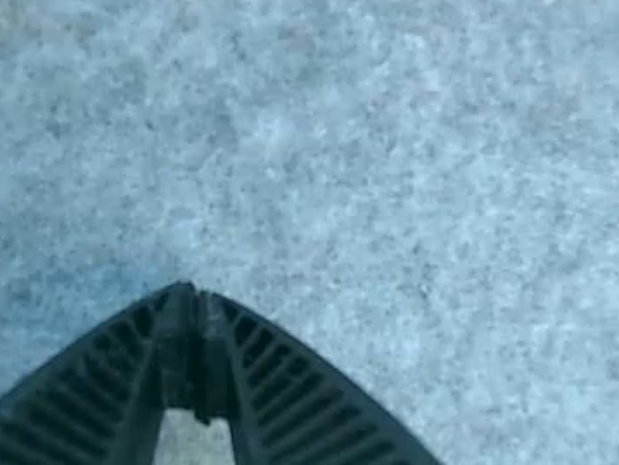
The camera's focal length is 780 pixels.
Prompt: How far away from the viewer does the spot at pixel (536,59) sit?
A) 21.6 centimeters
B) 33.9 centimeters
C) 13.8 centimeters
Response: C

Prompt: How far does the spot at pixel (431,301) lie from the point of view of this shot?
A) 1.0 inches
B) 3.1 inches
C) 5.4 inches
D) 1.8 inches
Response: C

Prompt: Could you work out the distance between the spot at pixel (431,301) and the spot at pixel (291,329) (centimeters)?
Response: 2.4 centimeters.

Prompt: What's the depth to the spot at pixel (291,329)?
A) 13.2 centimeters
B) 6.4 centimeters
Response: A

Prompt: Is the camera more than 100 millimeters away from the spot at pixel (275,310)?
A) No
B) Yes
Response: B

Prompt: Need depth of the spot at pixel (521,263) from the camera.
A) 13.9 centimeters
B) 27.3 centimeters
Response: A

